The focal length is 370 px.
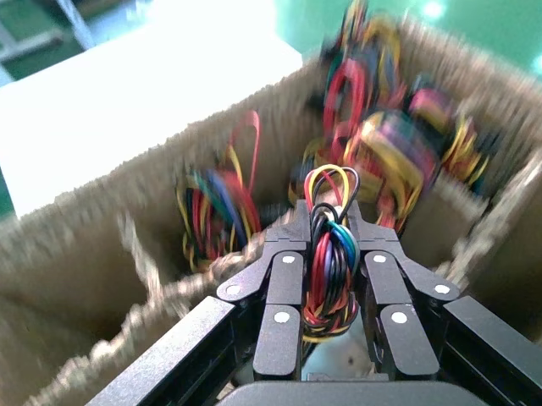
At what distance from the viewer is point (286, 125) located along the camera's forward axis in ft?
1.02

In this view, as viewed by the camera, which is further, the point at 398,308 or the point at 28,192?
the point at 28,192

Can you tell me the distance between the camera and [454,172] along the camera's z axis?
0.26m

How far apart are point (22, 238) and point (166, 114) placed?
0.46 metres

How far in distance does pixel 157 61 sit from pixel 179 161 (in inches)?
23.34

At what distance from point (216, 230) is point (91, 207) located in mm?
88

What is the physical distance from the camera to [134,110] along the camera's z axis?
2.316 ft

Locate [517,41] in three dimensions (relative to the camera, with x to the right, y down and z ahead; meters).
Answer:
(1.155, -0.757, 1.629)

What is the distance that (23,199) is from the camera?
0.63 m

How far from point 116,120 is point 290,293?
0.69 meters

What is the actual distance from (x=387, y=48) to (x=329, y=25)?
187.5 centimetres

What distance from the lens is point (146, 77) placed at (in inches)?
30.03

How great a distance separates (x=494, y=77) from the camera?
25.8 cm

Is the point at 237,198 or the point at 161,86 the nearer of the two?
the point at 237,198

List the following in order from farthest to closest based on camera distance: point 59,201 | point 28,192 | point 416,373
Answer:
1. point 28,192
2. point 59,201
3. point 416,373

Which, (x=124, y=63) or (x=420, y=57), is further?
(x=124, y=63)

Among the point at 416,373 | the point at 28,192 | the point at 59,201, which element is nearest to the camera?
the point at 416,373

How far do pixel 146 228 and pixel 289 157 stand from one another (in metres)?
0.13

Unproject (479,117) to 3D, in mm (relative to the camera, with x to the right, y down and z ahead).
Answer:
(161, -67, 272)

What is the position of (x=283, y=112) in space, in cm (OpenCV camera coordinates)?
(1.1, -7.4, 30.4)

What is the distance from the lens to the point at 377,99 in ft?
0.90

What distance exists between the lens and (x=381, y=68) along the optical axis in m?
0.28

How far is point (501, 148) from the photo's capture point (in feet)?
0.87
